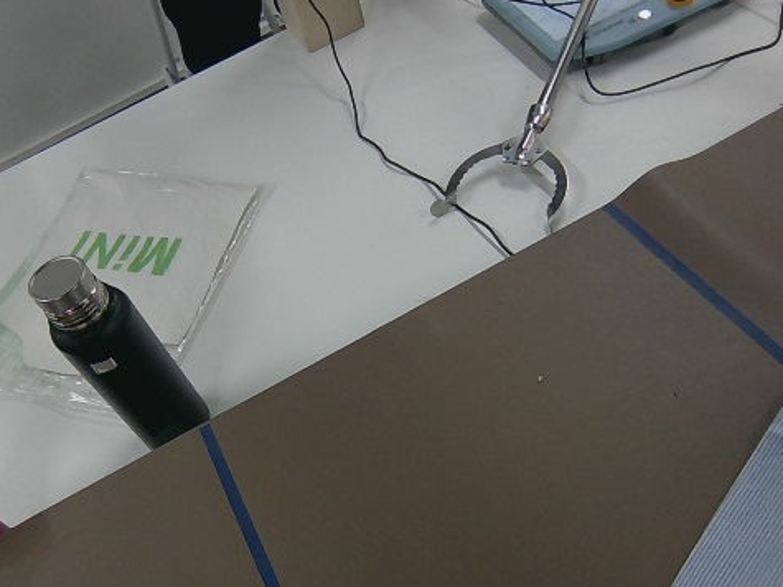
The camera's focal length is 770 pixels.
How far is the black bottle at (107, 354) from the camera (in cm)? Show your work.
Real size: about 6.5 cm
Endpoints: (82, 373), (147, 325)
Apparent size = sqrt((147 - 82)^2 + (373 - 325)^2) = 81 px
Depth = focal length * real size / apparent size = 770 * 6.5 / 81 = 61.8 cm
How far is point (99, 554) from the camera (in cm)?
59.5
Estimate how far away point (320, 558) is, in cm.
55.1
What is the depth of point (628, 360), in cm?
58.4
